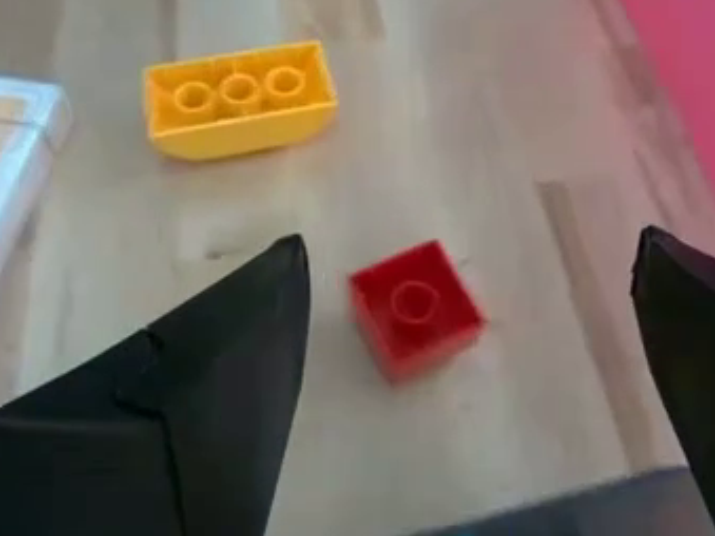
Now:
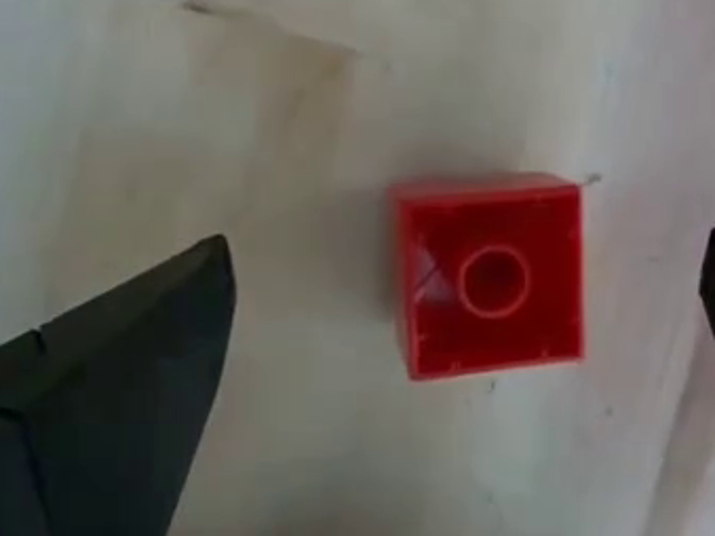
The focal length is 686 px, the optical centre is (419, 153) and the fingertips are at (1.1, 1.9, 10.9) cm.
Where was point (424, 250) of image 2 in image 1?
[367, 297]
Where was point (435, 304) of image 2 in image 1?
[385, 322]
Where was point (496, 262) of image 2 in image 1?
[411, 292]
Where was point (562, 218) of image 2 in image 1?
[435, 255]
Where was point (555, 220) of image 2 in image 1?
[433, 257]
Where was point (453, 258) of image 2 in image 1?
[384, 296]
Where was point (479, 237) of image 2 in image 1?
[395, 281]
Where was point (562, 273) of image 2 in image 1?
[450, 283]
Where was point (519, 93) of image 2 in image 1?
[399, 231]
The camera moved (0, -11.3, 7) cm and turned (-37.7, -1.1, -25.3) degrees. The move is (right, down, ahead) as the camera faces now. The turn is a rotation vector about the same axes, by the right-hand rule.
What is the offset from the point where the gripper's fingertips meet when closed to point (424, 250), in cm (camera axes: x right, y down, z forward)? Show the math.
Same point in image 1: (367, 297)
Lens distortion: small
Corrected for the turn = (367, 297) rotated by (37.7, 1.1, 25.3) degrees = (422, -201)
Shift in y = -201 - 250 = -451 px
Pixels from centre = -201 - 153 = -354 px
Depth = (focal length · move down - pixels from centre · move ahead) / shift = (686 · (-11.3) - (-354) · 7) / (-451) = (-7751.8 - (-2478)) / (-451) = -5273.8 / (-451) = 11.7 cm
Right of the camera = (x - centre x) · depth / focal length = (424 - 419) · 11.7 / 686 = 0.1 cm
Down from the camera = (y - centre y) · depth / focal length = (250 - 153) · 11.7 / 686 = 1.7 cm
From the fingertips = (right, down, depth) - fingertips = (0.1, 1.7, 11.7) - (1.1, 1.9, 10.9) = (-1.0, -0.2, 0.8) cm
Would closing now pinch that exact spot? maybe
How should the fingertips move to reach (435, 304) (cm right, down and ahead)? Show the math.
Same point in image 1: (385, 322)
Lens distortion: small
Corrected for the turn = (385, 322) rotated by (37.7, 1.1, 25.3) degrees = (429, -166)
Shift in y = -166 - 304 = -470 px
Pixels from centre = -166 - 153 = -319 px
Depth = (focal length · move down - pixels from centre · move ahead) / shift = (686 · (-11.3) - (-319) · 7) / (-470) = (-7751.8 - (-2233)) / (-470) = -5518.8 / (-470) = 11.7 cm
Right of the camera = (x - centre x) · depth / focal length = (435 - 419) · 11.7 / 686 = 0.3 cm
Down from the camera = (y - centre y) · depth / focal length = (304 - 153) · 11.7 / 686 = 2.6 cm
From the fingertips = (right, down, depth) - fingertips = (0.3, 2.6, 11.7) - (1.1, 1.9, 10.9) = (-0.8, 0.7, 0.8) cm
Would closing now pinch that exact spot? yes
